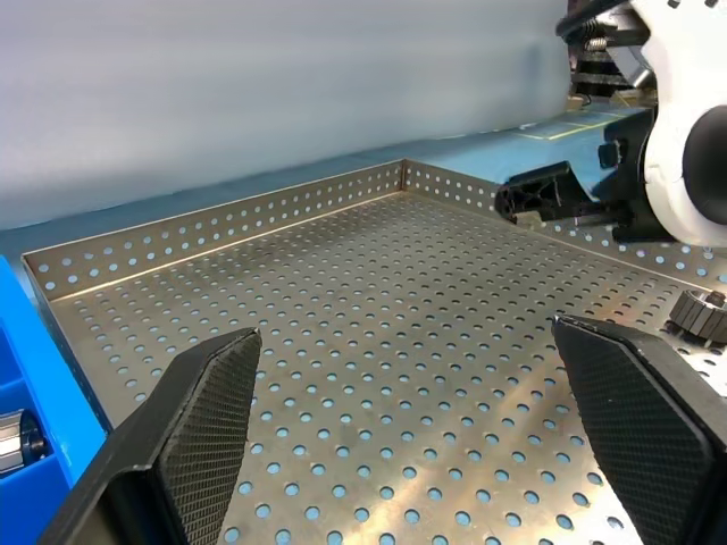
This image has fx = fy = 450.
**Question:** What distance is the spot at (419, 428) from the camera at?
**Answer:** 0.237 meters.

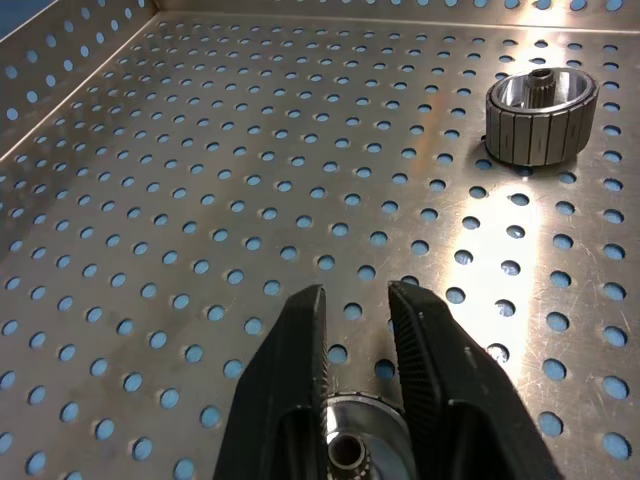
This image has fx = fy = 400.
**Question:** What distance is the spot at (571, 428) from the camera at?
**Answer:** 0.111 meters.

